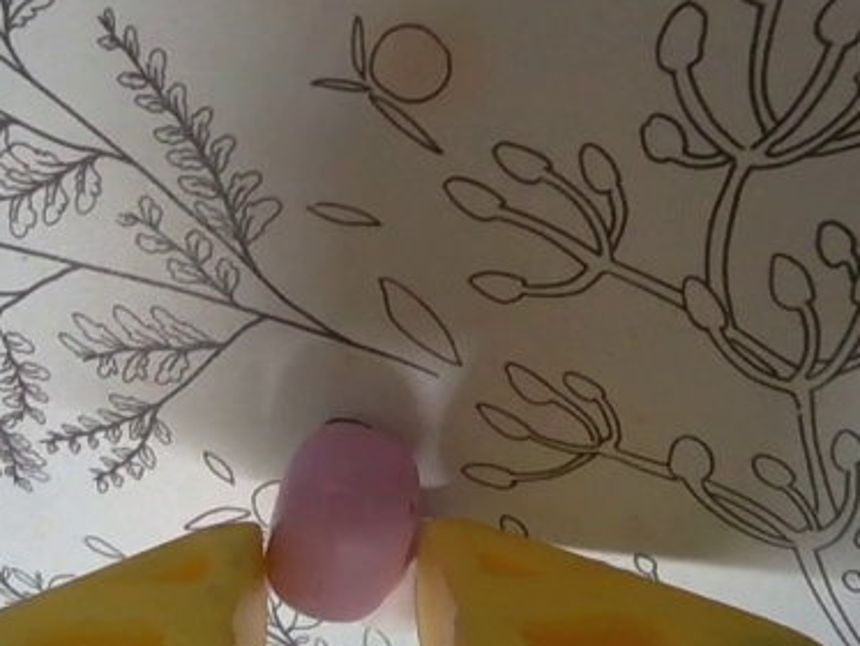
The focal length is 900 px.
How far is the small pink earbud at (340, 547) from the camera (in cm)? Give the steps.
Actual span ≈ 2.1 cm
Edges: (325, 618), (367, 422)
Span in the image = √((367 - 325)² + (618 - 422)²) = 200 px
Distance = focal length · actual span / span in the image = 900 · 2.1 / 200 = 9.4 cm
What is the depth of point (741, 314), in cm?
7.9
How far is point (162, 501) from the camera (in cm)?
10.8
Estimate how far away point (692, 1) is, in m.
0.068
